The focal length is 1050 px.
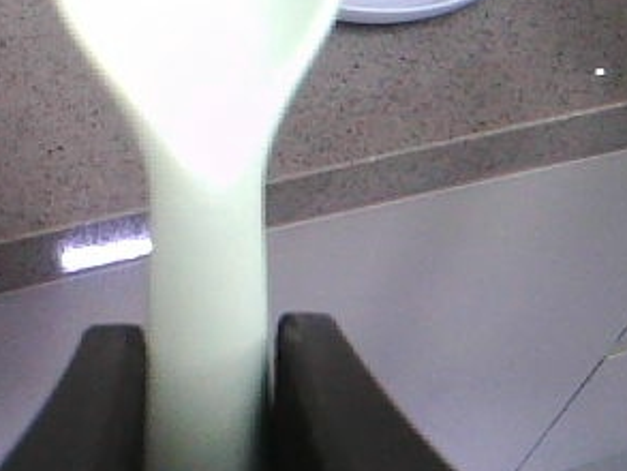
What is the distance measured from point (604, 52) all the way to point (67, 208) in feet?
1.102

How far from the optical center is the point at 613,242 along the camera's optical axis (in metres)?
0.800

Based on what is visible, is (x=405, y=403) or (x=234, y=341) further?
(x=405, y=403)

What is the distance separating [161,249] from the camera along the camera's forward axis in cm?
11.4

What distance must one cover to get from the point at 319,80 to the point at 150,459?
49.6 cm

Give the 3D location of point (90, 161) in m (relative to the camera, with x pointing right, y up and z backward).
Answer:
(-0.116, 0.038, -0.539)

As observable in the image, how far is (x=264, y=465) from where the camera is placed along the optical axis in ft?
0.375

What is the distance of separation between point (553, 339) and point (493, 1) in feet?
1.201

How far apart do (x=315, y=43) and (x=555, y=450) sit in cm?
117.3

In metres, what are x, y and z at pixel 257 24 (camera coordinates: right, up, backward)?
(-0.006, 0.024, -0.119)

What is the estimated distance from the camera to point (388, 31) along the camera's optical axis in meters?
0.626

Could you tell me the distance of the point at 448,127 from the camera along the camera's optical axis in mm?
591

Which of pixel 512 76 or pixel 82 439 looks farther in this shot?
pixel 512 76

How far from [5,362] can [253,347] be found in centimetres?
52.8

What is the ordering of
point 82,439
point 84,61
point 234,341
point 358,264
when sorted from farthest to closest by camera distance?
1. point 358,264
2. point 84,61
3. point 234,341
4. point 82,439

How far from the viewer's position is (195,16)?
0.388 ft

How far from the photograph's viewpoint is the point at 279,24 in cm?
12.0

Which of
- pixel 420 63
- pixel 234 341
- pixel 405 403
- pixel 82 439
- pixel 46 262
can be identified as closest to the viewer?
pixel 82 439

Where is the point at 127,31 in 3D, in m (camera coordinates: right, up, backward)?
(-0.021, 0.023, -0.116)

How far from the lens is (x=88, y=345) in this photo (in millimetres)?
108

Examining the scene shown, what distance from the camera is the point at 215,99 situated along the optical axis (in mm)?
116

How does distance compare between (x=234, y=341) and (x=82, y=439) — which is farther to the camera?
(x=234, y=341)
